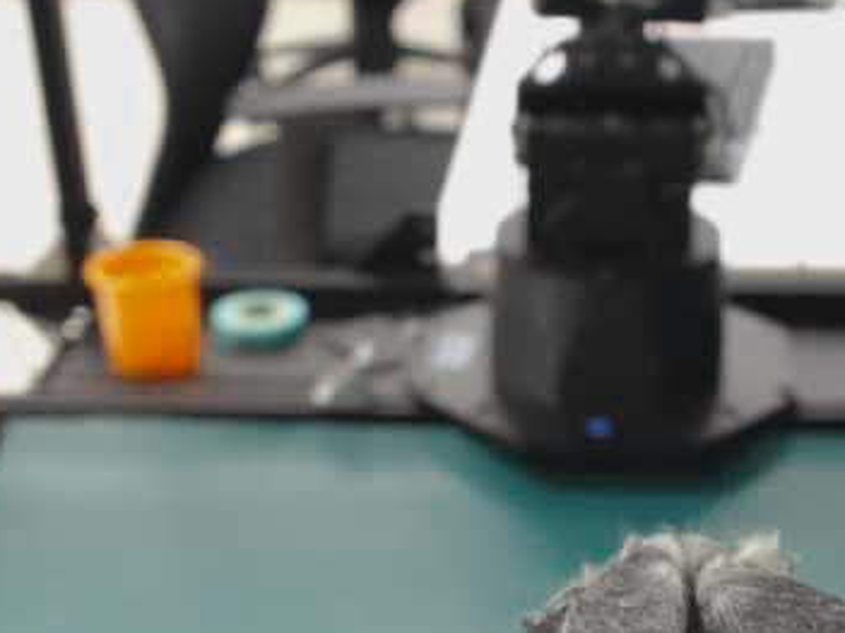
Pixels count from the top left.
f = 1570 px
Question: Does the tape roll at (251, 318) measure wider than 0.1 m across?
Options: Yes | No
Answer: No

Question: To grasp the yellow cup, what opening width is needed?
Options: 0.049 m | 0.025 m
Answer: 0.049 m

